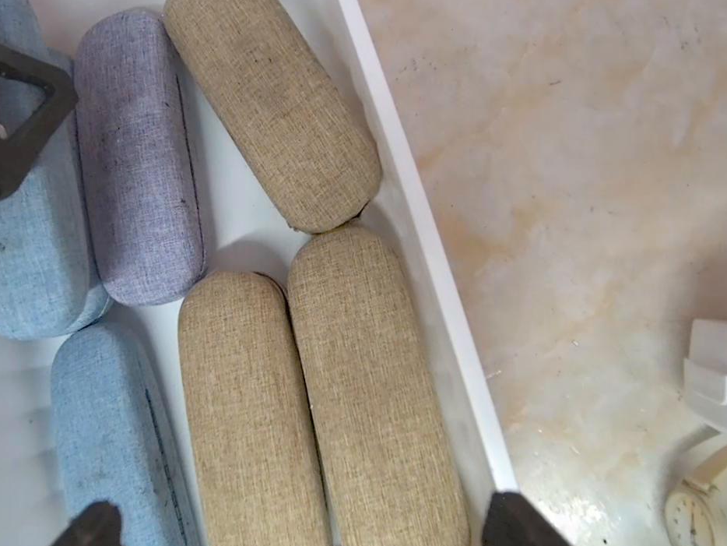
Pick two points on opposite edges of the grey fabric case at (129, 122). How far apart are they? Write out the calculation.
Real span ≈ 16.1 cm
Opposite edges: (114, 15), (156, 304)
Apparent span = √((156 − 114)² + (304 − 15)²) = 292 px
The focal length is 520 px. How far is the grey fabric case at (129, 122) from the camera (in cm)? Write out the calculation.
Depth = focal length × real span / apparent span = 520 × 16.1 / 292 = 28.7 cm
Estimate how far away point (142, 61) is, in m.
0.30
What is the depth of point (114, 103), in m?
0.30
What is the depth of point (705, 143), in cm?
26.3
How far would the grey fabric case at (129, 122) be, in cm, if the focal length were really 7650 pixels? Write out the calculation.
Depth = focal length × real span / apparent span = 7650 × 16.1 / 292 = 421.8 cm
